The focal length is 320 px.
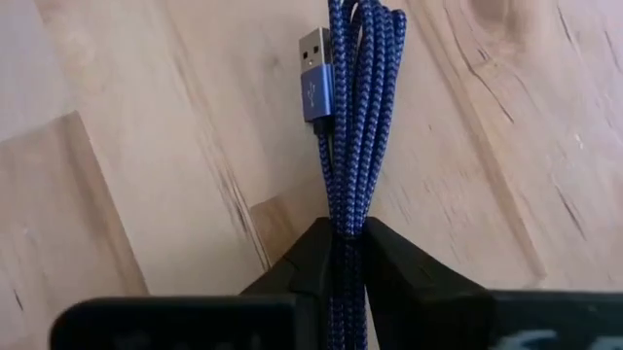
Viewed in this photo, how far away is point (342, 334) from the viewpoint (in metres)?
0.093

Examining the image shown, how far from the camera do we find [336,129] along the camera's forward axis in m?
0.095

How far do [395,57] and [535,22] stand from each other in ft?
0.169

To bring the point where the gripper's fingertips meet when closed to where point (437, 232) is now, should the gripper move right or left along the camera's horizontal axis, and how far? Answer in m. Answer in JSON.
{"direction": "right", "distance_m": 0.029}

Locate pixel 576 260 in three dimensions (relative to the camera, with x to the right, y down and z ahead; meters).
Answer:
(0.084, 0.028, 0.102)

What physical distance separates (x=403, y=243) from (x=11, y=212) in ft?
0.421

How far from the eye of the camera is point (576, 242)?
102 mm

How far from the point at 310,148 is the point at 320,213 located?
22 mm

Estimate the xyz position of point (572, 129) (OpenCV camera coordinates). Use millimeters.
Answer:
(84, -15, 103)

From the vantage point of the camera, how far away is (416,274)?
65 millimetres

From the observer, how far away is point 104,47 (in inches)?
4.23

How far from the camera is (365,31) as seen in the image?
94 millimetres

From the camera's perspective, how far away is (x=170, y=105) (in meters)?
0.106

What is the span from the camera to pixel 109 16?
0.108m

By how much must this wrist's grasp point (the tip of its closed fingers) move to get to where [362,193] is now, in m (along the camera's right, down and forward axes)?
(0.003, -0.013, -0.015)

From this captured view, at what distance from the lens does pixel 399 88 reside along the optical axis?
0.105 meters

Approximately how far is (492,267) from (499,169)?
32mm

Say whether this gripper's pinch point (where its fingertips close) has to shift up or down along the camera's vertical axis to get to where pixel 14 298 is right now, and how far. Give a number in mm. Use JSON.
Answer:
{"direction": "down", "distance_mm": 23}

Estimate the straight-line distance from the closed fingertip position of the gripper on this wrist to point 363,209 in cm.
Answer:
1.6

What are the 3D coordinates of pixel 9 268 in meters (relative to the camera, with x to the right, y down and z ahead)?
(-0.103, 0.032, 0.105)

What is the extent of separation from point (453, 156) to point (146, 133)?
0.336 ft
